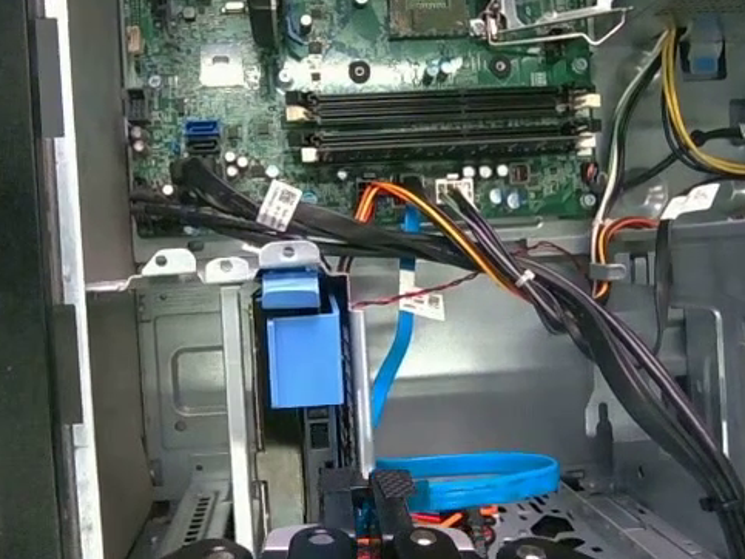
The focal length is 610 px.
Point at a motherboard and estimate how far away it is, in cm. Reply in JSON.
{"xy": [320, 44], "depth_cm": 31.6}
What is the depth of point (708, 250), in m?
0.243
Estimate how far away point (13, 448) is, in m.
0.155
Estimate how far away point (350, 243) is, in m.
0.255
